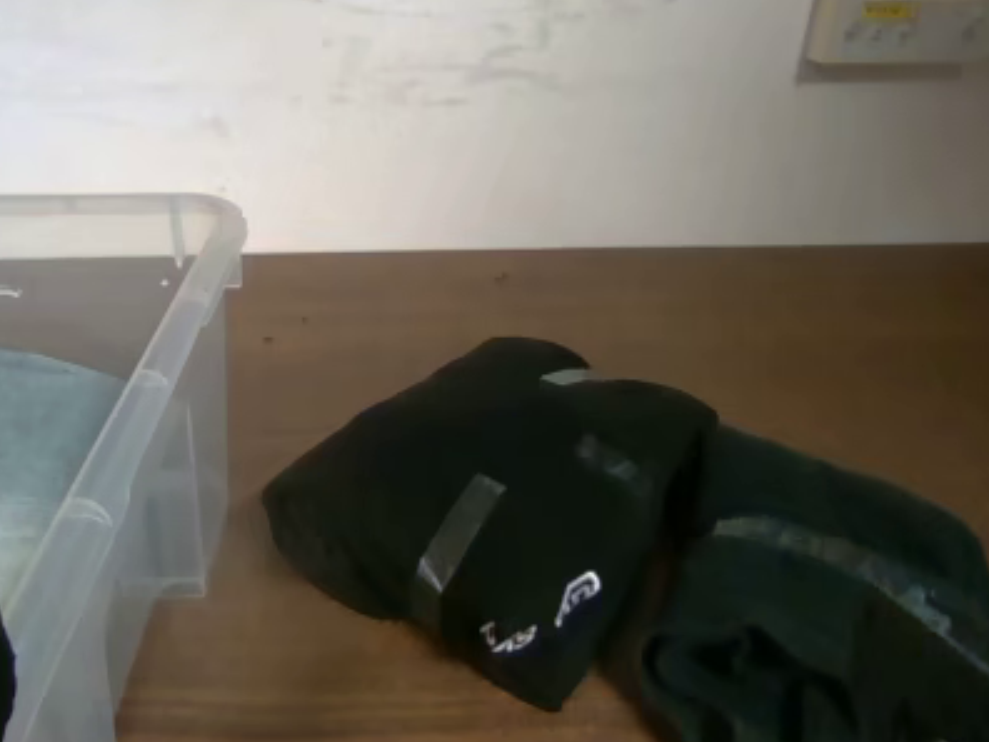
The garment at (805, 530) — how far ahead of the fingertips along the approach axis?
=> 0.178 meters
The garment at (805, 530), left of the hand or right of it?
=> Right
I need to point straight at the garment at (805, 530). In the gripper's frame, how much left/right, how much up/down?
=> Right 0.155 meters, down 0.120 meters
